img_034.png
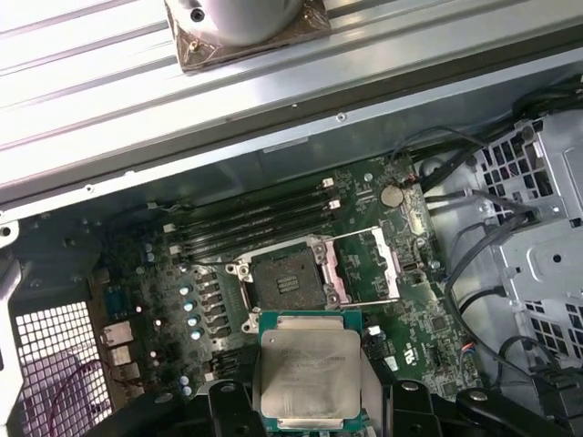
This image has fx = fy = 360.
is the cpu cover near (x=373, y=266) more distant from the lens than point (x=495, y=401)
yes
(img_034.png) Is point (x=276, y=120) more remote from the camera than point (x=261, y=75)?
no
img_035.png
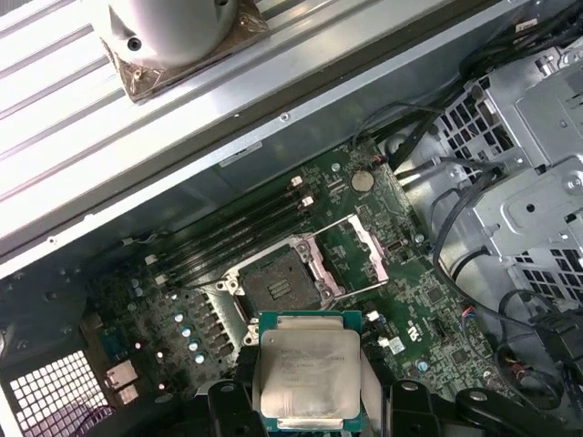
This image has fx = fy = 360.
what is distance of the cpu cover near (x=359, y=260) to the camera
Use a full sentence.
The cpu cover near (x=359, y=260) sits 0.330 meters from the camera.
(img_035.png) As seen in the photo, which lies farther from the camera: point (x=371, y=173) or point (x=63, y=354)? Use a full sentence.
For point (x=371, y=173) versus point (x=63, y=354), the deeper object is point (x=371, y=173).
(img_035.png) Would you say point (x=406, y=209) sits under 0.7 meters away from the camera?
yes
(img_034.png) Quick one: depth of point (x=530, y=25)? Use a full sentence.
From the look of it, point (x=530, y=25) is 0.356 meters from the camera.
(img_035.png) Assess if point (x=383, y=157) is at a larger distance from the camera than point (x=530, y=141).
yes
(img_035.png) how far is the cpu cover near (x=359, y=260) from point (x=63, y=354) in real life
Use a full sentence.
Between point (x=63, y=354) and the cpu cover near (x=359, y=260), the distance is 0.251 meters.
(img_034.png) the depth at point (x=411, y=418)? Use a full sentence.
Relative to the camera, point (x=411, y=418) sits at a depth of 0.095 meters.
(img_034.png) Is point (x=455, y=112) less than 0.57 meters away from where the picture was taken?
yes
